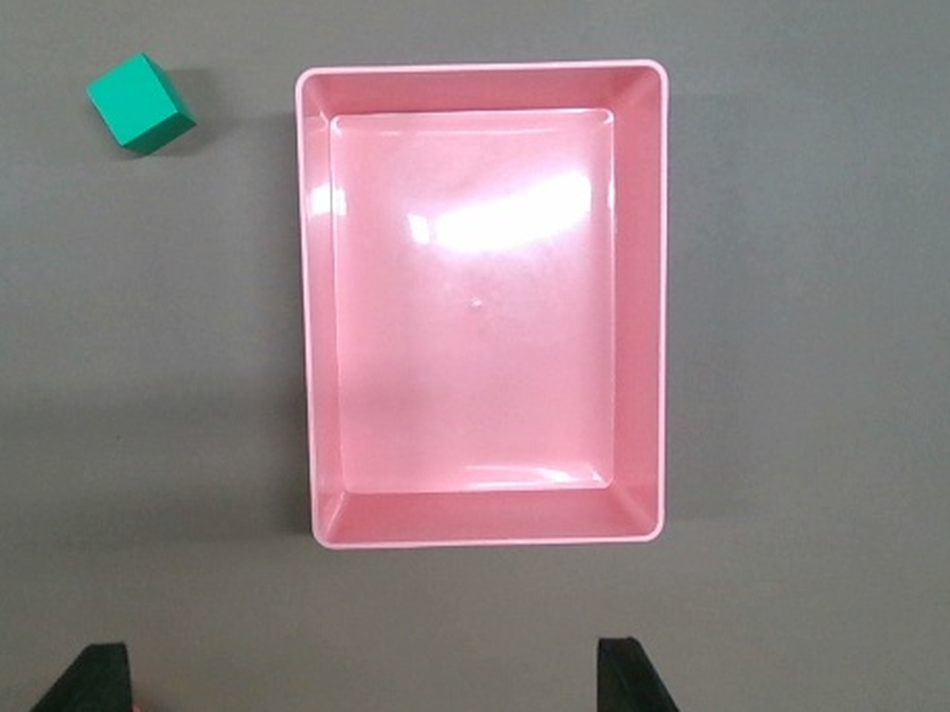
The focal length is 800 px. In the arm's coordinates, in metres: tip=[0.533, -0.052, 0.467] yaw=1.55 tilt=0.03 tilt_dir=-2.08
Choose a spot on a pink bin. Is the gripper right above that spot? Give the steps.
Pink bin: pixel (312, 317)
Where the gripper would land: (415, 378)
Offset right in the picture ~ -0.068 m
Offset up in the picture ~ 0.053 m
Picture right, in the arm's axes = (cos(yaw), sin(yaw)) = (cos(1.55), sin(1.55)) = (0.021, 1.000)
Picture up, in the arm's axes = (-sin(yaw), cos(yaw)) = (-1.000, 0.021)
Move = offset right * picture right + offset up * picture up = -0.068 * (0.021, 1.000) + 0.053 * (-1.000, 0.021) = (-0.054, -0.067) m
Target = tip + move = (0.533, -0.052) + (-0.054, -0.067) = (0.479, -0.119) m
Distance to move = sqrt((-0.054)**2 + (-0.067)**2) = 0.086 m
Lined up (within 0.02 m)? 0.086 >= 0.02, so no
